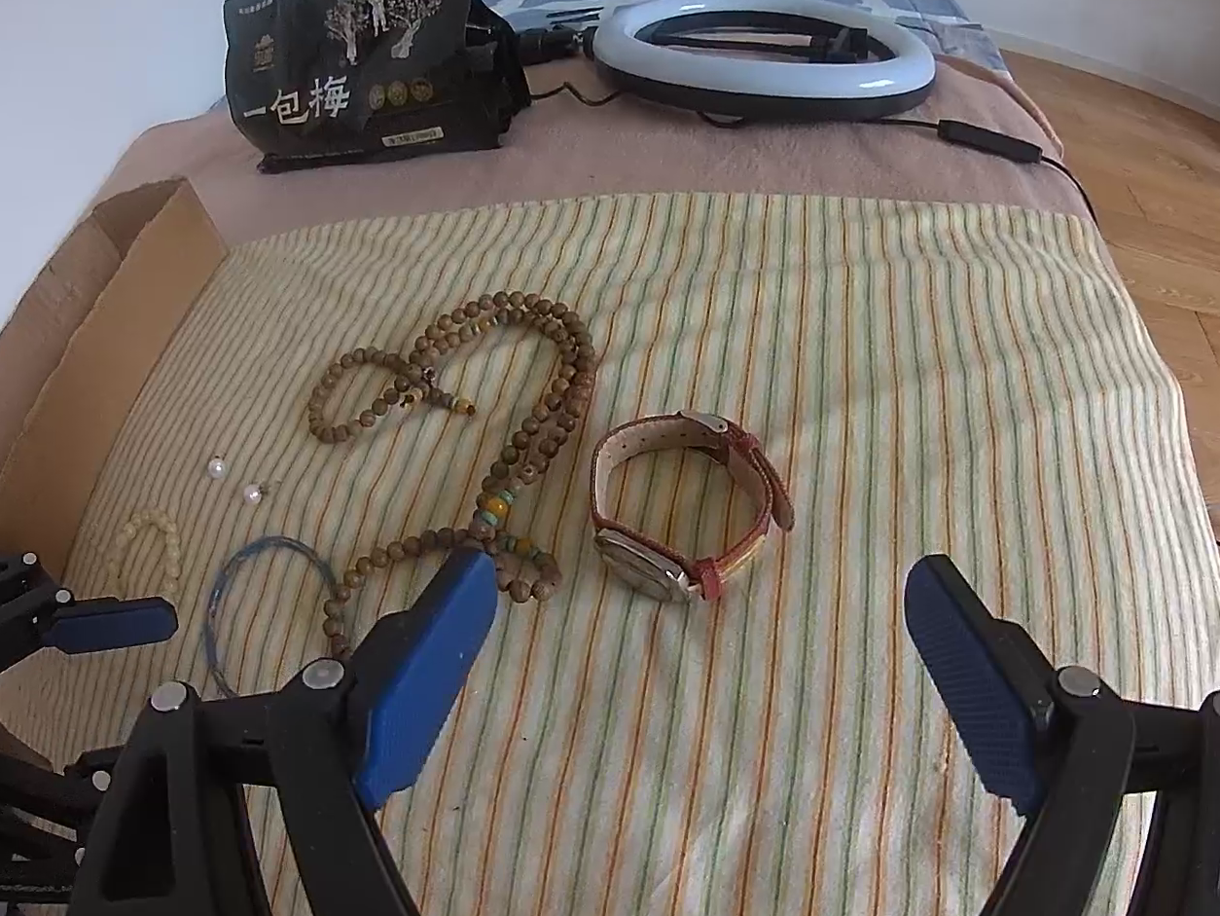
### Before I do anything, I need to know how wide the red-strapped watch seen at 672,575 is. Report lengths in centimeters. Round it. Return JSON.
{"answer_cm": 6}

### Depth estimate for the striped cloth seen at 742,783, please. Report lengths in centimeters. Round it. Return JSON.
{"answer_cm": 14}

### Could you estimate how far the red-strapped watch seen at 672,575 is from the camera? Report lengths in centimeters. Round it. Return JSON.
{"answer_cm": 16}

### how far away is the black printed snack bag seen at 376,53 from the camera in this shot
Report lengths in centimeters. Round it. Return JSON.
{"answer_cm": 30}

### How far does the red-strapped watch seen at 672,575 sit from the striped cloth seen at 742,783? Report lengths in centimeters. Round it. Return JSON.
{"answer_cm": 6}

